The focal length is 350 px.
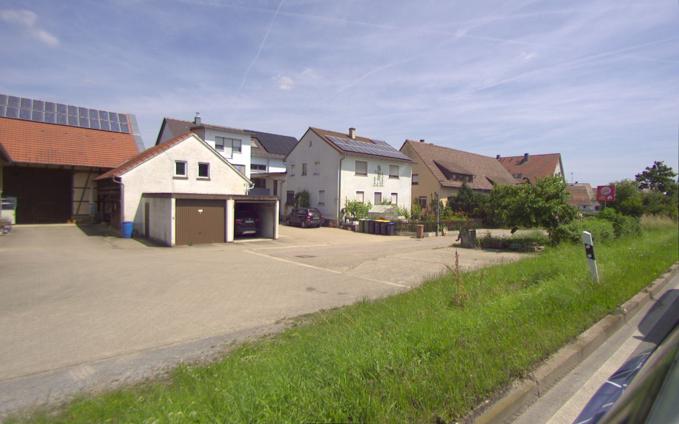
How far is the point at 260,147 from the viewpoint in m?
41.1

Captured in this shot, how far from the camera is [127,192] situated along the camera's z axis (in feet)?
68.3

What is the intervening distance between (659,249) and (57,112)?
4151cm

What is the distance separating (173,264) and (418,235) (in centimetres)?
1766

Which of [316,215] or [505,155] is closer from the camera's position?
[316,215]

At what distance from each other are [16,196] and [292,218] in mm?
21117

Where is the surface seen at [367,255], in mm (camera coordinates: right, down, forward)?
(1398, 2003, 15231)

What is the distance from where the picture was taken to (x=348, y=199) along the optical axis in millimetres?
31346

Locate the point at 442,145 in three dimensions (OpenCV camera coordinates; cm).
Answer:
(1549, -870, 5060)

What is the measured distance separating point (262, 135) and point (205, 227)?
2777 centimetres

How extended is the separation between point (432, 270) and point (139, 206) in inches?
711

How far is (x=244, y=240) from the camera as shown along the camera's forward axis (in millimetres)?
19732

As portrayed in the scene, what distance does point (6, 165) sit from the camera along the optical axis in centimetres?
2351

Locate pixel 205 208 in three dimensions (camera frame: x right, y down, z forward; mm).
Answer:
(-6624, 46, 18009)

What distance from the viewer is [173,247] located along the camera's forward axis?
54.8 ft

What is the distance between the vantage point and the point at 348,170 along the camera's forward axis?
32238 mm

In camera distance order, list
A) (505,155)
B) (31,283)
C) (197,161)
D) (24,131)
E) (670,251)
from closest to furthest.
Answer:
(31,283) < (670,251) < (197,161) < (24,131) < (505,155)

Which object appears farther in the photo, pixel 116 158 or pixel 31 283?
pixel 116 158

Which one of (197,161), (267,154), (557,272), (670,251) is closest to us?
(557,272)

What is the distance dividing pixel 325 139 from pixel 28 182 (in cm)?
2379

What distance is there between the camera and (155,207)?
744 inches

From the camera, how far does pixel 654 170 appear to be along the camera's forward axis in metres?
46.7

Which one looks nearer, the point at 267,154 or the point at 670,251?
the point at 670,251
